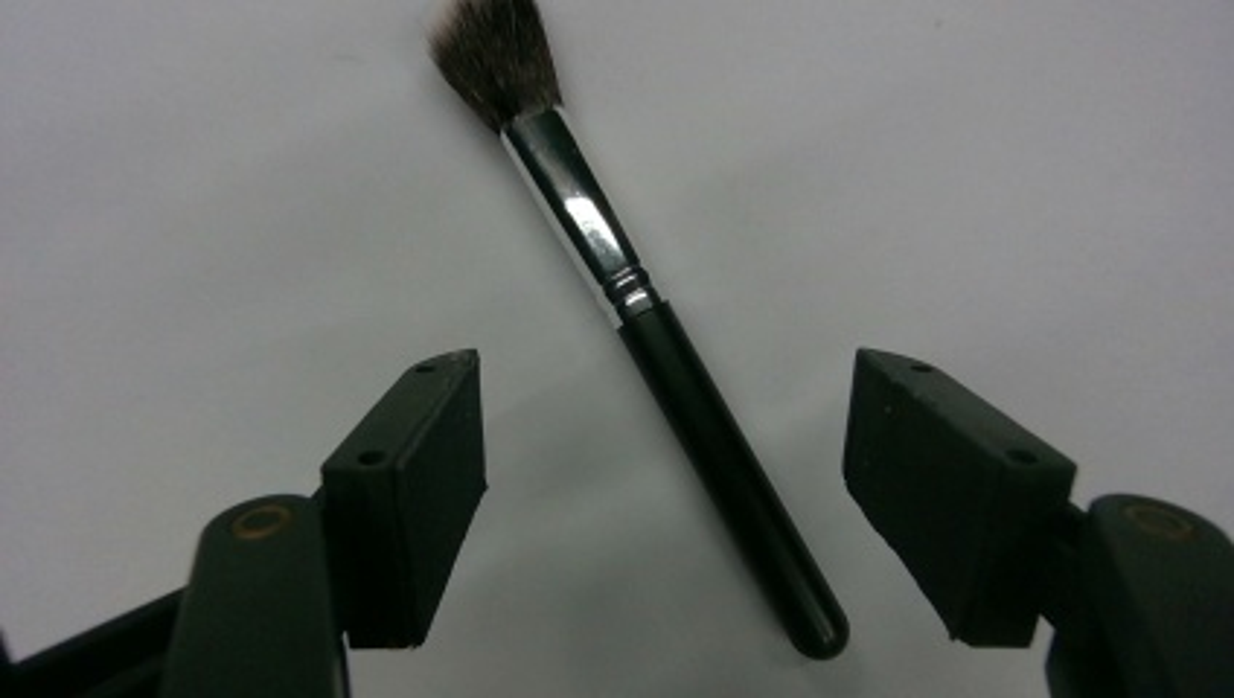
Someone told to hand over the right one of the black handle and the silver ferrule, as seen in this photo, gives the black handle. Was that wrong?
No.
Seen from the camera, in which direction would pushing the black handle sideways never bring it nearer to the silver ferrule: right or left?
Right.
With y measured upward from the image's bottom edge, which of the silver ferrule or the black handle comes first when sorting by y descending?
The silver ferrule.
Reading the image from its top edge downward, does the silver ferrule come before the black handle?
Yes.
